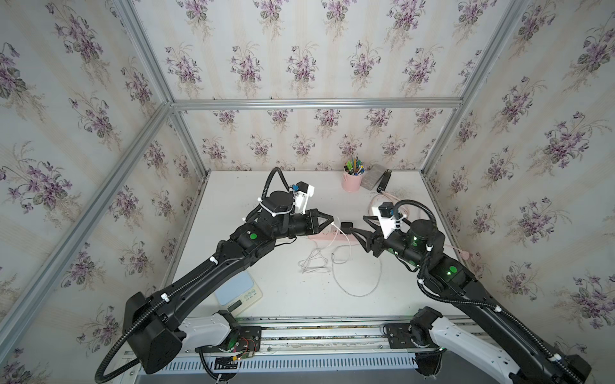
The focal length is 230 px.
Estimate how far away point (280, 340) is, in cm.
75.1
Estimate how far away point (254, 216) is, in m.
0.56
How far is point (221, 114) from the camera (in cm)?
101.5
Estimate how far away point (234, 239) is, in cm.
51.0
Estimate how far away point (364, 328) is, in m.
0.77
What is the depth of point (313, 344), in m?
0.73
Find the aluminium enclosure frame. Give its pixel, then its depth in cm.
(172, 107), 93.1 cm
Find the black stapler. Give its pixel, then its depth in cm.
(386, 176), 118.8 cm
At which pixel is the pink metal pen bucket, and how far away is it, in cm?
(351, 183), 111.4 cm
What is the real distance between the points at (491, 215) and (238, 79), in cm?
107.8
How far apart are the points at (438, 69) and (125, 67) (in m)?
1.08
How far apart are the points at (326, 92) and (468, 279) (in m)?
0.81
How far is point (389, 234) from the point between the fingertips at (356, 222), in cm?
11.1
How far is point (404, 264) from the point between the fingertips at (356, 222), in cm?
16.7
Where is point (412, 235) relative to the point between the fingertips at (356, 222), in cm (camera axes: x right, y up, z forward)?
9.1, -0.8, -16.7
